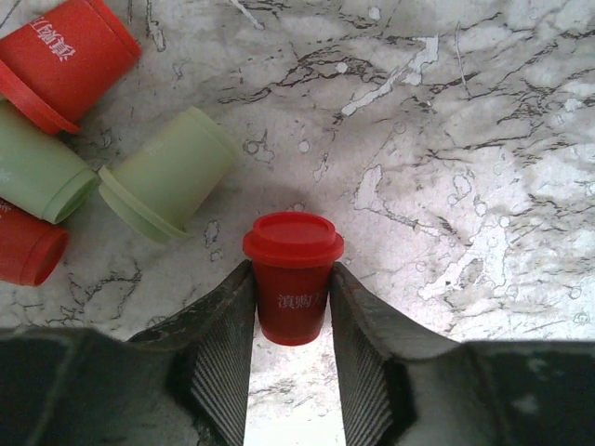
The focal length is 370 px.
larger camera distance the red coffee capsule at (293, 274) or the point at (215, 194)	The point at (215, 194).
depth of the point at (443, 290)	157 millimetres.
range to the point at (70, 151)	130 millimetres.
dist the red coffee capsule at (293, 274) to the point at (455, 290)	78 millimetres.
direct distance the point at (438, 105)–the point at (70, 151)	141 millimetres.
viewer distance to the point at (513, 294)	158 millimetres.
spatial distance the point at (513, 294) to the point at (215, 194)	135 millimetres.
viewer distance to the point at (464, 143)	148 millimetres.
